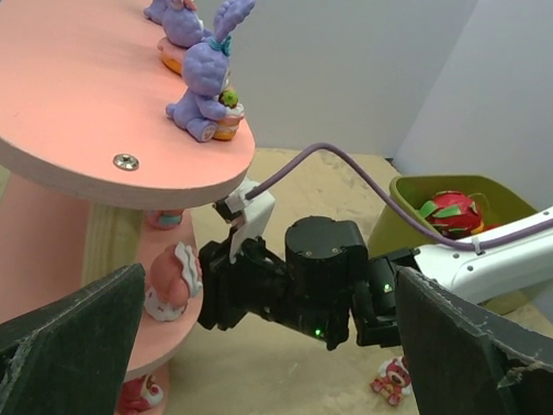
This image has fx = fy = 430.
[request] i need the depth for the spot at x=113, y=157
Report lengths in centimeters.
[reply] 22.9
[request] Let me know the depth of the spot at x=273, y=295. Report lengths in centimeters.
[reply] 41.3
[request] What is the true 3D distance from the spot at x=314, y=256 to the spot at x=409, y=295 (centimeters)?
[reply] 22.5
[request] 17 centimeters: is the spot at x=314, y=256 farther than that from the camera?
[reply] yes
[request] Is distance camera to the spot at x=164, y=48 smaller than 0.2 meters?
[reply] no
